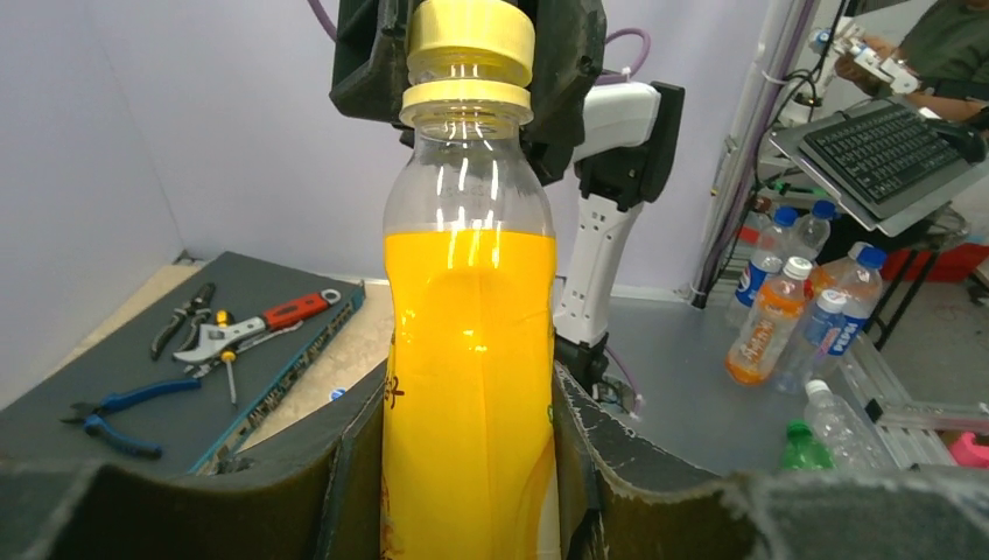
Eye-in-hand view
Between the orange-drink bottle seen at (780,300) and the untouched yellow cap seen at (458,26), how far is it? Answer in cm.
About 72.9 centimetres apart.

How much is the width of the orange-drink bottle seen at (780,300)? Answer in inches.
Looks like 2.3 inches.

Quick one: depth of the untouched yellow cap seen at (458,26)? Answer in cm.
I'd say 10.2 centimetres.

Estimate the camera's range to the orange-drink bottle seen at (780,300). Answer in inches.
27.7 inches from the camera.

